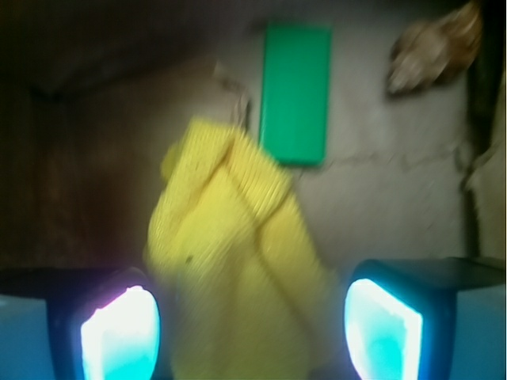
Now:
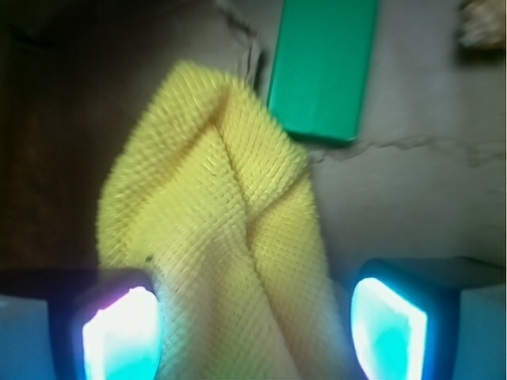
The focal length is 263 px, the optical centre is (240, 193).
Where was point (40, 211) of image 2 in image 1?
[67, 243]
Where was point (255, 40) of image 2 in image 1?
[243, 94]
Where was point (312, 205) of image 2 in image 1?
[298, 211]
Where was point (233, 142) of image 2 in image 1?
[239, 174]
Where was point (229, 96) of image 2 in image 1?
[234, 143]
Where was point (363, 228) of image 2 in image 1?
[334, 223]
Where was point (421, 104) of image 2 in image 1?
[364, 130]
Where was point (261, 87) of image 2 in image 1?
[250, 126]
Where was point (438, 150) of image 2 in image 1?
[380, 162]
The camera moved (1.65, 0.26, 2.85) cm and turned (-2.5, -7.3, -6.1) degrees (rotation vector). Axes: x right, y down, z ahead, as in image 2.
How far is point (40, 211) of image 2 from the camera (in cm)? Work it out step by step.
Same point in image 1: (67, 243)
Lens distortion: too large to triangulate
Depth by eye ≈ 11.2 cm
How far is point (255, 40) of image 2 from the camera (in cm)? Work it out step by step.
Same point in image 1: (243, 94)
Lens distortion: small
Without the rotation = (243, 94) rotated by (2.5, 7.3, 6.1) degrees = (289, 82)
Disparity in y = 82 − 40 = 42 px
Pixels from centre = 82 − 193 = -111 px
Depth = (focal length × move down − pixels from centre × move ahead) / disparity = (263 × 0.26 − (-111) × 2.85) / 42 = (68.38 − (-316.35)) / 42 = 384.73 / 42 = 9.2 cm
